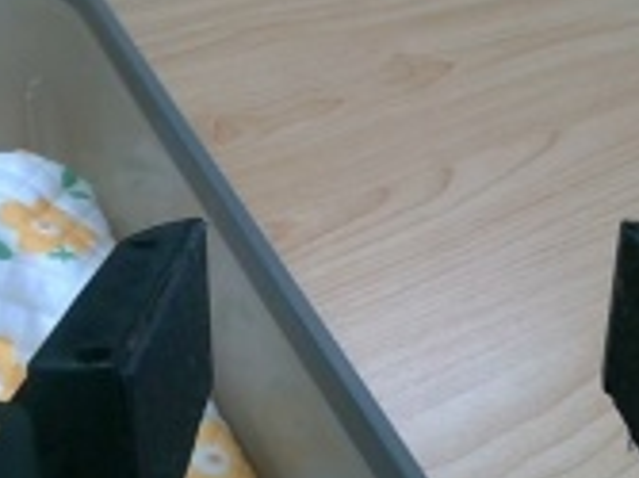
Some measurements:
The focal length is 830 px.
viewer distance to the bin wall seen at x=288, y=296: 19.2 cm.
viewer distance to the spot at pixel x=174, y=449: 8.6 cm.
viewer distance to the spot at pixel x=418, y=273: 31.9 cm.
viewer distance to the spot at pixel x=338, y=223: 33.0 cm.
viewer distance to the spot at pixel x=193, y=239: 9.8 cm.
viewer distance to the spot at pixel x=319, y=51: 40.1 cm.
